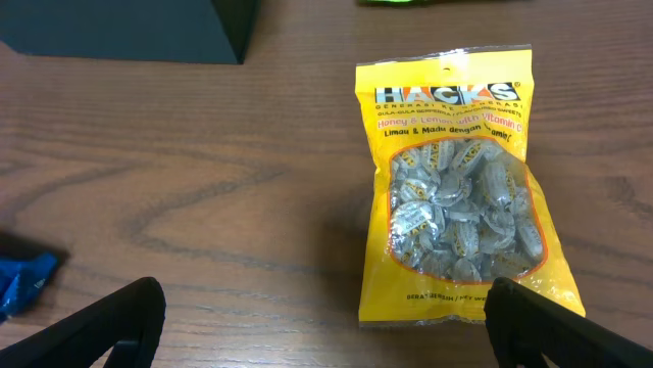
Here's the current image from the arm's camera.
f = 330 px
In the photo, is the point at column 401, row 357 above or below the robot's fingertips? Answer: In the photo, the point at column 401, row 357 is below the robot's fingertips.
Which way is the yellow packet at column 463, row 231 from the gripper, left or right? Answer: Right, no doubt.
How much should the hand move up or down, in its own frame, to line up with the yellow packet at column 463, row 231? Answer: Move 26 mm down.
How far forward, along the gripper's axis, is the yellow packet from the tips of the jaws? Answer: It's 78 mm.
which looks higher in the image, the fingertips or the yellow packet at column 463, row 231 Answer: In the image, the yellow packet at column 463, row 231 appears higher than the fingertips.
